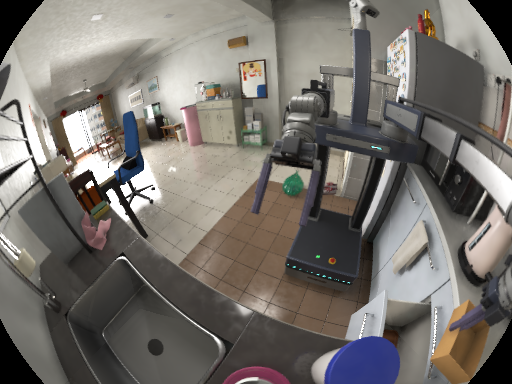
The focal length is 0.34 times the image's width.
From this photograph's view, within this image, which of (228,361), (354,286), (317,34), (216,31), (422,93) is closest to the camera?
(228,361)

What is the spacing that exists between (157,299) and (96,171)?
1605 millimetres

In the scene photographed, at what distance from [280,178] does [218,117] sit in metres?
1.859

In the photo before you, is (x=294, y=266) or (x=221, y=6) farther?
(x=221, y=6)

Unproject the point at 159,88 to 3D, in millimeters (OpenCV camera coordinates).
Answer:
(-2748, -2947, 3746)

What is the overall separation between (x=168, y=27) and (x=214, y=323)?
384.5 centimetres

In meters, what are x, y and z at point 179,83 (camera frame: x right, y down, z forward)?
(-1.895, -2.688, 3.385)

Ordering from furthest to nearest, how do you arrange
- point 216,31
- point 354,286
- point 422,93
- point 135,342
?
point 216,31, point 354,286, point 422,93, point 135,342

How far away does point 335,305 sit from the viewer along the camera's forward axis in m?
0.909

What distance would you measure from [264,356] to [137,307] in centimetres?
48.3

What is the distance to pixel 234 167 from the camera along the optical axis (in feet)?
8.561

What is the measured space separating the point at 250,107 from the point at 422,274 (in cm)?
318.5

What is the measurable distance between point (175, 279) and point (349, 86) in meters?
3.006

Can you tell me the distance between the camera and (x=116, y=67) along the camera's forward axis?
127.25 inches

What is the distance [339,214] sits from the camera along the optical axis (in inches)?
50.09

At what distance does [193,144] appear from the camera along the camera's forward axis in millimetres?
3625

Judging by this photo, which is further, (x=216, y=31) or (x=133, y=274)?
(x=216, y=31)

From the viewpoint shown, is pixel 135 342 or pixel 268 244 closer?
pixel 135 342

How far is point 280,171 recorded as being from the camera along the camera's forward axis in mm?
2416

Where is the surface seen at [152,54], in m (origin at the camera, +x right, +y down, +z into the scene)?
(-2.802, -3.723, 2.995)

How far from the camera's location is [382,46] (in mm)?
800

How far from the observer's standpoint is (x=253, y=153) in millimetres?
3008

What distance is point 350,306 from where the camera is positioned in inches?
34.49
